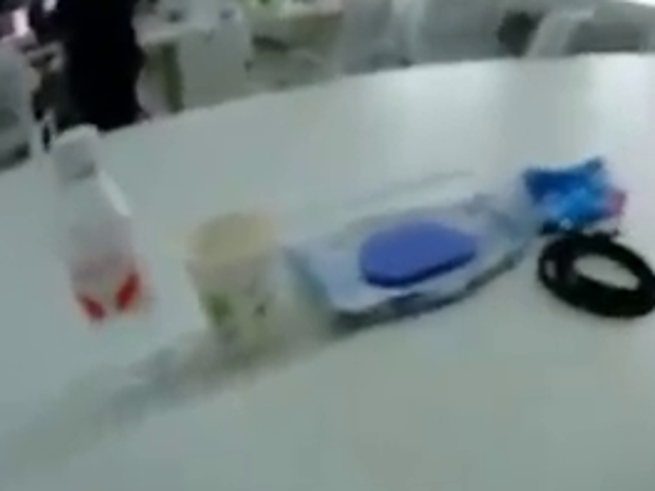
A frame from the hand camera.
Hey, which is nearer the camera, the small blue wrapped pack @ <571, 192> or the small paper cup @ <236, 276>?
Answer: I'd say the small paper cup.
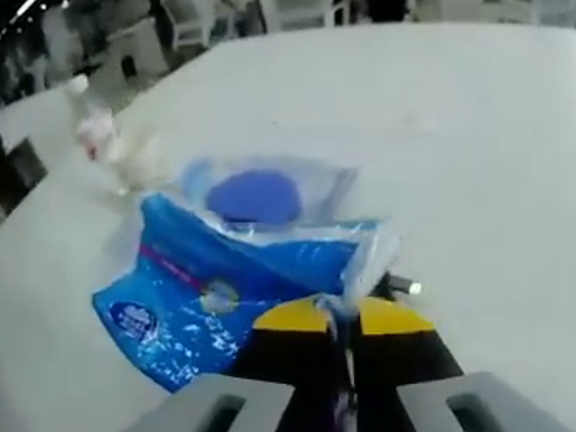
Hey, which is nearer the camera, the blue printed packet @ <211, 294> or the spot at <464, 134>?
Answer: I'd say the blue printed packet @ <211, 294>.
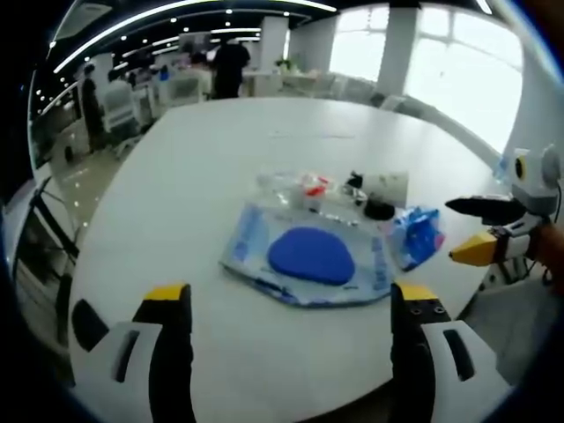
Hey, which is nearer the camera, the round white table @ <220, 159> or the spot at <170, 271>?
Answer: I'd say the spot at <170, 271>.
